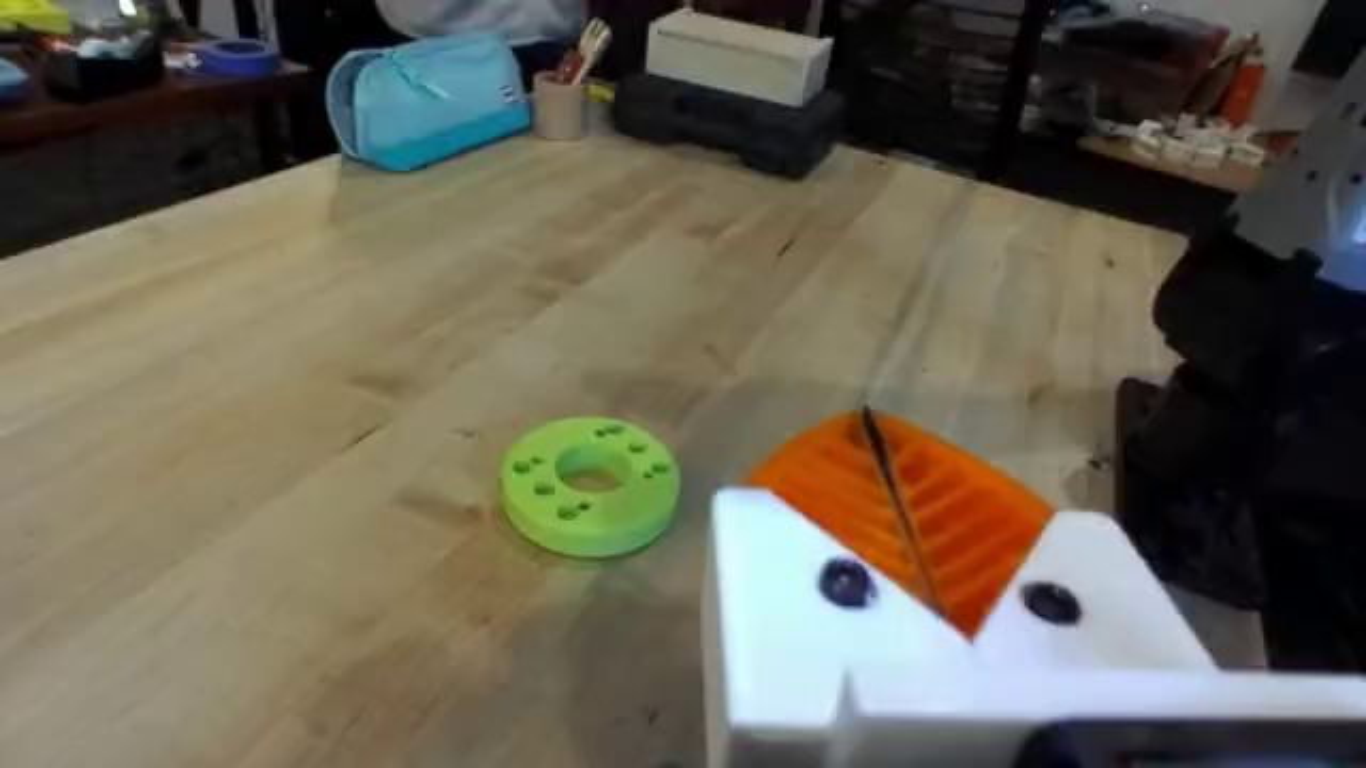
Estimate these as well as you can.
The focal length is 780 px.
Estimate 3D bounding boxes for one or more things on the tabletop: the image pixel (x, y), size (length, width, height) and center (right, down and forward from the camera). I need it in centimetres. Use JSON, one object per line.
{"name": "green round disc", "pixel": [585, 485], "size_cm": [8.7, 8.3, 2.1], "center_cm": [-4.8, 5.5, 40.1]}

